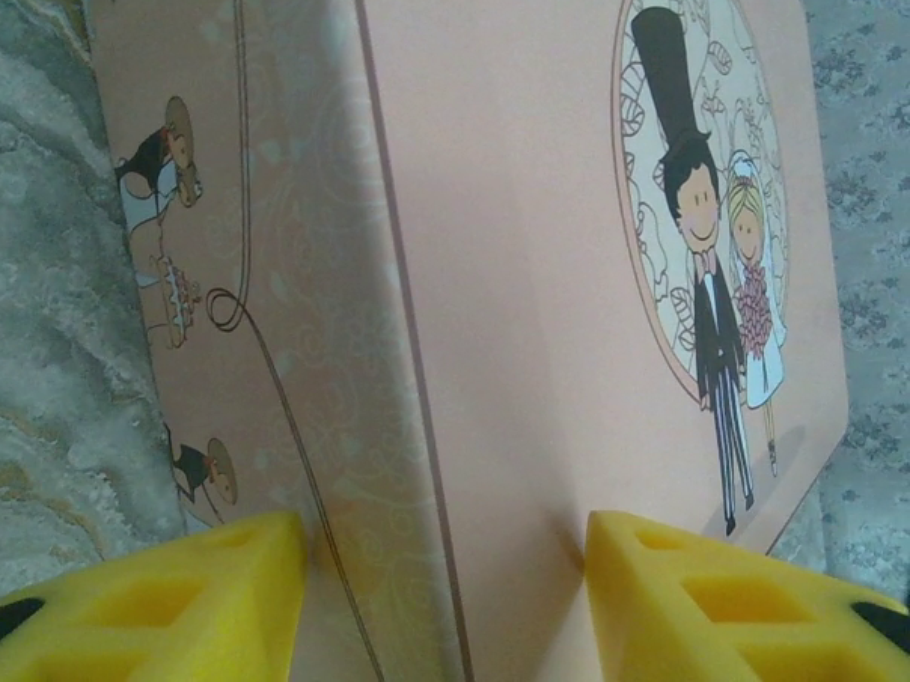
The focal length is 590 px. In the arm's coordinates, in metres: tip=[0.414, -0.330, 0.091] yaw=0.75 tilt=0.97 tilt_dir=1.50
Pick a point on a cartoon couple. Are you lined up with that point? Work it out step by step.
Cartoon couple: pixel (734, 350)
Going straight down, the gripper lands at: (443, 543)
Gap right in the picture ≈ 0.091 m
Gap up in the picture ≈ 0.036 m
Picture right, in the arm's axes = (cos(yaw), sin(yaw)) = (cos(0.75), sin(0.75)) = (0.732, 0.682)
Picture up, in the arm's axes = (-sin(yaw), cos(yaw)) = (-0.682, 0.732)
Move = gap right × picture right + gap up × picture up = 0.091 × (0.732, 0.682) + 0.036 × (-0.682, 0.732) = (0.042, 0.088) m
Target = tip + move = (0.414, -0.330) + (0.042, 0.088) = (0.456, -0.242) m
Length of the move = √(0.042² + 0.088²) = 0.098 m
Lined up (within 0.02 m)? 0.098 ≥ 0.02, so no
